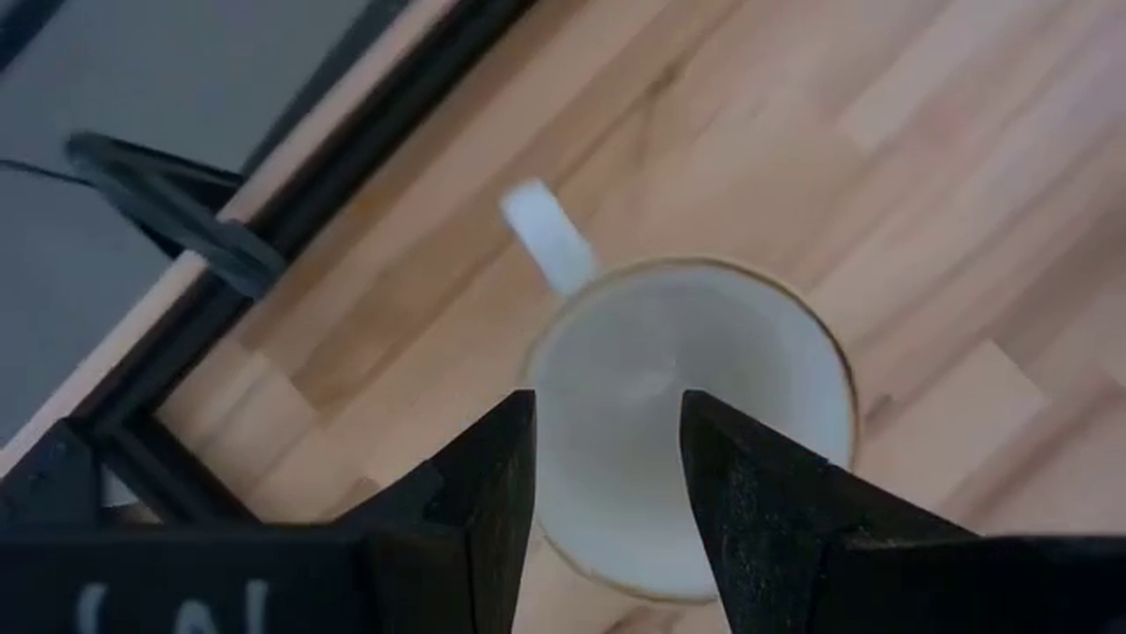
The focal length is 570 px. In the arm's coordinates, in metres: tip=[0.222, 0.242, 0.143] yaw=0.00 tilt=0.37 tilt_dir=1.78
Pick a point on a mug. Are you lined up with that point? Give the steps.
Mug: at (671, 324)
Spot straight below the gripper: (618, 369)
Offset right in the picture ~ 0.013 m
Offset up in the picture ~ 0.019 m
Picture right, in the arm's axes = (cos(yaw), sin(yaw)) = (cos(0.00), sin(0.00)) = (1.000, 0.000)
Picture up, in the arm's axes = (-sin(yaw), cos(yaw)) = (0.000, 1.000)
Move = offset right * picture right + offset up * picture up = 0.013 * (1.000, 0.000) + 0.019 * (0.000, 1.000) = (0.013, 0.019) m
New position = tip + move = (0.222, 0.242) + (0.013, 0.019) = (0.235, 0.261) m
Length of the move = sqrt(0.013**2 + 0.019**2) = 0.023 m
Lined up (within 0.02 m)? 0.023 >= 0.02, so no
